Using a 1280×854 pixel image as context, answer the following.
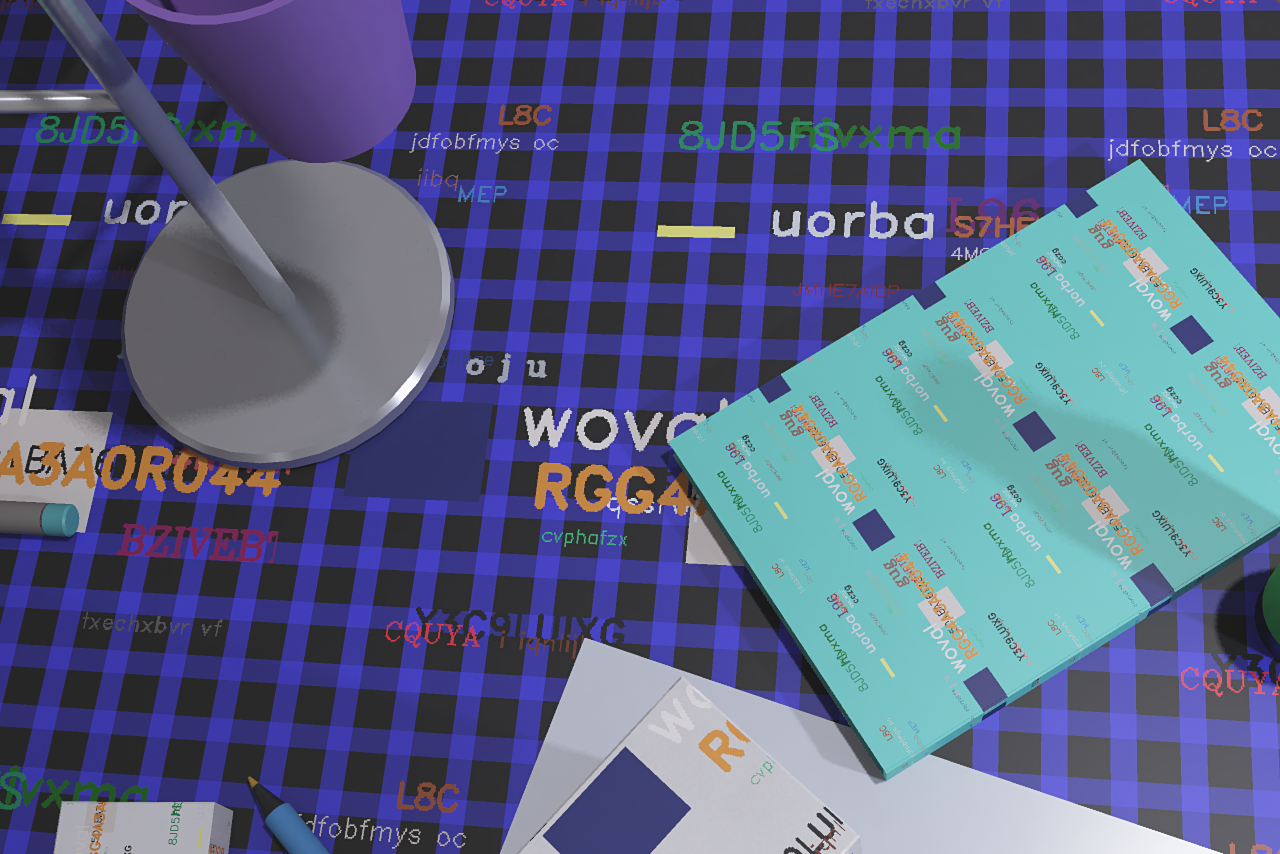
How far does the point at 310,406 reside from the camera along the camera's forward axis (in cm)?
72.9

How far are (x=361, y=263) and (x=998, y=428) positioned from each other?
0.29 m

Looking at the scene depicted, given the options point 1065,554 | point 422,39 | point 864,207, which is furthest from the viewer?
point 422,39

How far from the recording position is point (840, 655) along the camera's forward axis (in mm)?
652

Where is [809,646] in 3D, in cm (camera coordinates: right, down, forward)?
(6.7, 8.7, 65.5)

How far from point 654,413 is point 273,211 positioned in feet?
0.68

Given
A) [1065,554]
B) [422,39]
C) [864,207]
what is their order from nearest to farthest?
[1065,554], [864,207], [422,39]

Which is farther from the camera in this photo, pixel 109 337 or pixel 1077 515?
pixel 109 337

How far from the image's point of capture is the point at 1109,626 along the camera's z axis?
2.106 feet

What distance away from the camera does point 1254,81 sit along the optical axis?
74.3 cm

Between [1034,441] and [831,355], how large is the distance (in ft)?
0.30

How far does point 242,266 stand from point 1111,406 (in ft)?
1.21

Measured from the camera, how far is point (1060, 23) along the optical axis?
769 mm

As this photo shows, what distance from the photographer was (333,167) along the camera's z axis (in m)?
0.78

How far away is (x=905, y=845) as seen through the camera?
0.64 meters

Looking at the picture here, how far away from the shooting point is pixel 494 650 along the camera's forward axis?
689 millimetres

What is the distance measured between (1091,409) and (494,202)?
28.6 centimetres

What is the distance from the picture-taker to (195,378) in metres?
0.74

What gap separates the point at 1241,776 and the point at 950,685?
0.11m

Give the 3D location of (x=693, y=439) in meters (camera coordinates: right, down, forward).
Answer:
(0.022, 0.005, 0.695)

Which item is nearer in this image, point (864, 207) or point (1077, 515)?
point (1077, 515)

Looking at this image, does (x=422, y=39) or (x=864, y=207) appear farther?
(x=422, y=39)

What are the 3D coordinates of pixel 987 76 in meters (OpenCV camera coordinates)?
(0.160, -0.161, 0.763)
